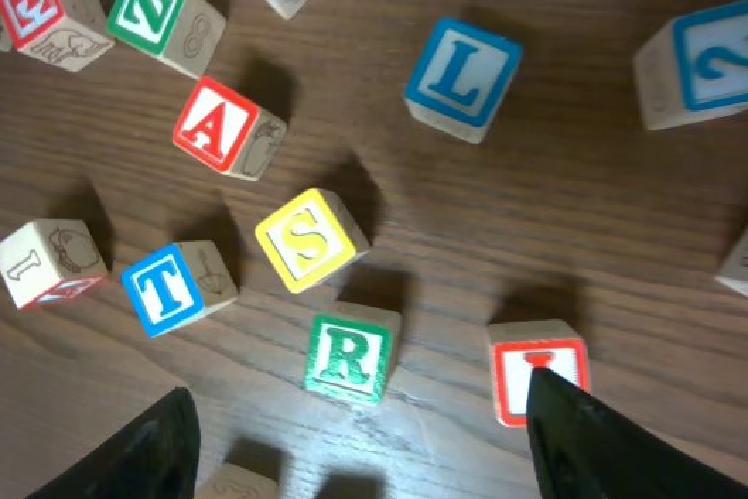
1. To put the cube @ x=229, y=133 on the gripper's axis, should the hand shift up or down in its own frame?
up
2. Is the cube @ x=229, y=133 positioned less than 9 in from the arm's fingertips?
yes
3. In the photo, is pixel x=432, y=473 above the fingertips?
no
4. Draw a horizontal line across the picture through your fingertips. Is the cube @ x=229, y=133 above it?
yes
